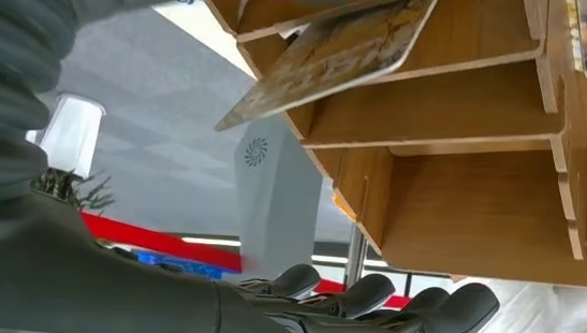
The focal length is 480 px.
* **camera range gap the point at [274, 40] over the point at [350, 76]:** 72 mm
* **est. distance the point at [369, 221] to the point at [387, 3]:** 124 mm
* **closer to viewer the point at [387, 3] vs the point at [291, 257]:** The point at [387, 3]
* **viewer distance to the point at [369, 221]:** 230 mm
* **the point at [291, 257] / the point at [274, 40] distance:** 1144 mm
